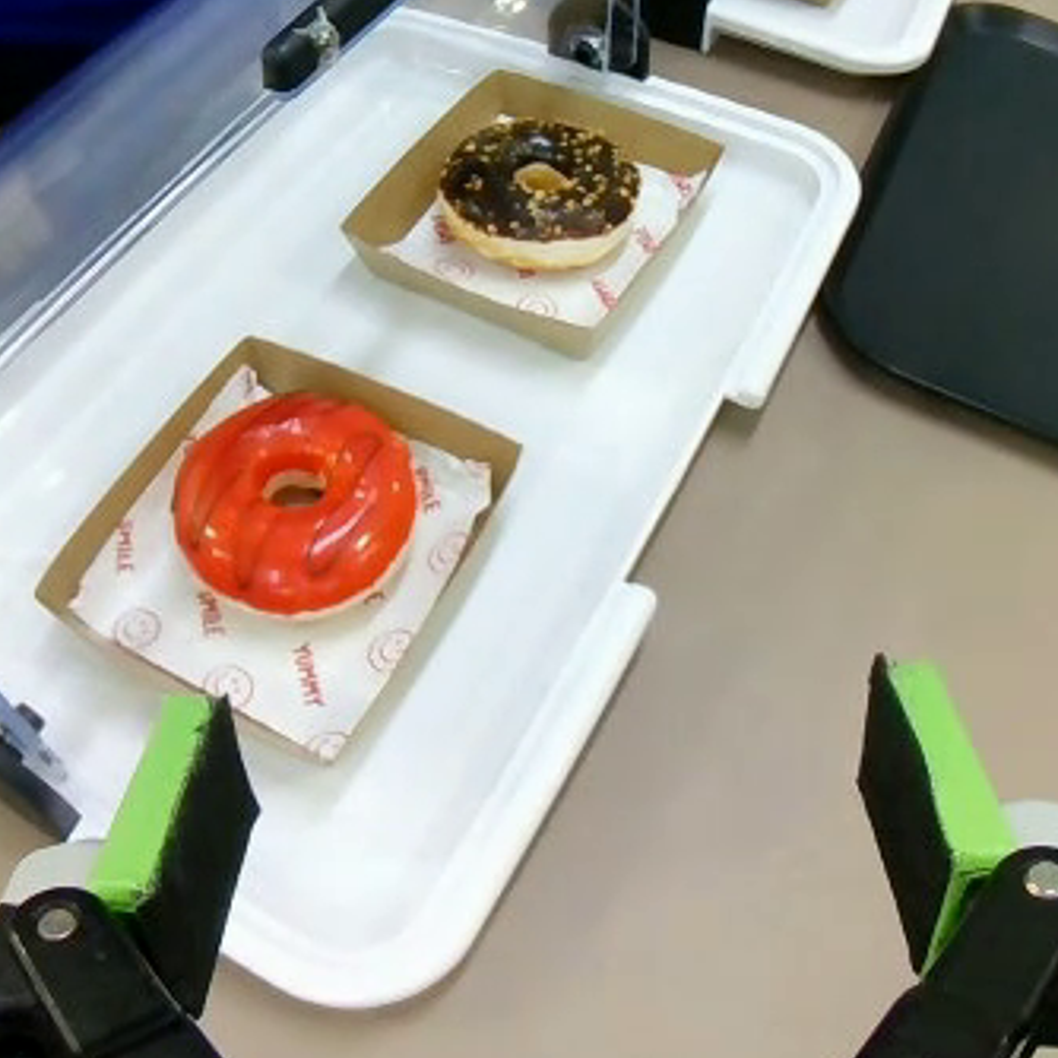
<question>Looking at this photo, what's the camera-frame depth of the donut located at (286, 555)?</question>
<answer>About 400mm.</answer>
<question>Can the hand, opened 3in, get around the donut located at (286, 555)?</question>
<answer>no</answer>
